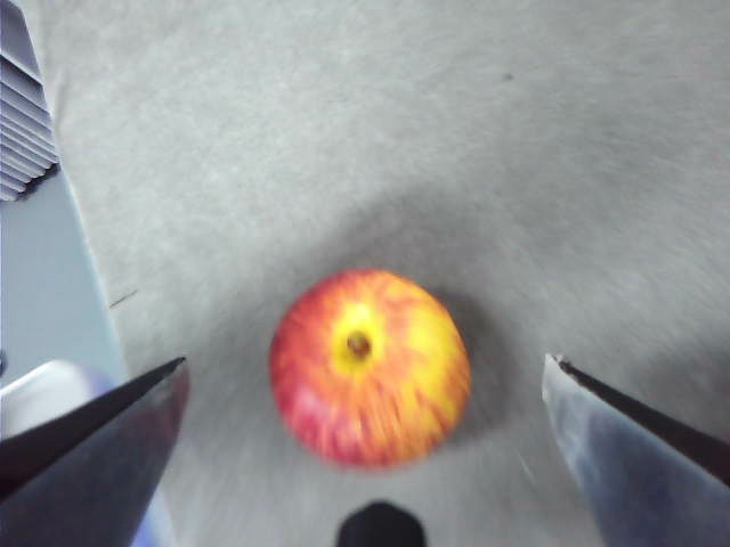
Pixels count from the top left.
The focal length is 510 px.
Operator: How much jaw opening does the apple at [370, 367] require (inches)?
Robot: About 2.8 in
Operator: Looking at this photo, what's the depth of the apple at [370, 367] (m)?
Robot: About 0.174 m
